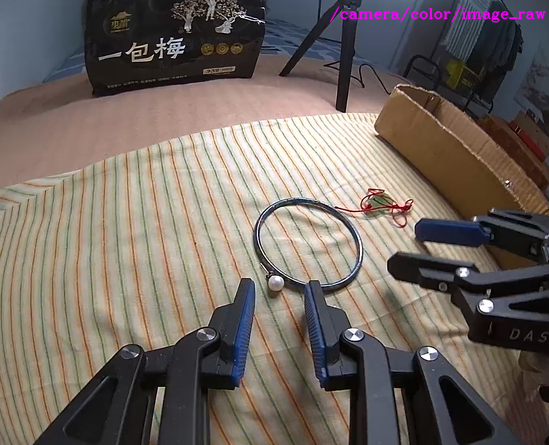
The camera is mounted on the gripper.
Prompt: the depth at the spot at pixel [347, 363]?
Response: Roughly 6.7cm

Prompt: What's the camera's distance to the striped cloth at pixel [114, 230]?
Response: Roughly 12.8cm

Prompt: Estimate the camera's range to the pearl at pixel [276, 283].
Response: Roughly 12.9cm

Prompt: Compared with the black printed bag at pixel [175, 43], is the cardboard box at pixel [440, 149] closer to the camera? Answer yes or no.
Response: Yes

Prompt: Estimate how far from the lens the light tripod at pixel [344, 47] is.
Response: Roughly 26.5cm

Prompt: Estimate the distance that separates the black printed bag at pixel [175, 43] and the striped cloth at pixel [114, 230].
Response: Roughly 25.0cm

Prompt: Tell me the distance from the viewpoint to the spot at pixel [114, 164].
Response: Roughly 15.8cm

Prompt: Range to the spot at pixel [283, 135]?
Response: Roughly 22.2cm

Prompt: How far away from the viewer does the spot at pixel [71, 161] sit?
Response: Roughly 15.7cm

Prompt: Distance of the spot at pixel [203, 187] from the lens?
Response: Roughly 16.4cm

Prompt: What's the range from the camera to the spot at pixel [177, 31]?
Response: Roughly 22.4cm

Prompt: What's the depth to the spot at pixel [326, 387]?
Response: Roughly 6.4cm

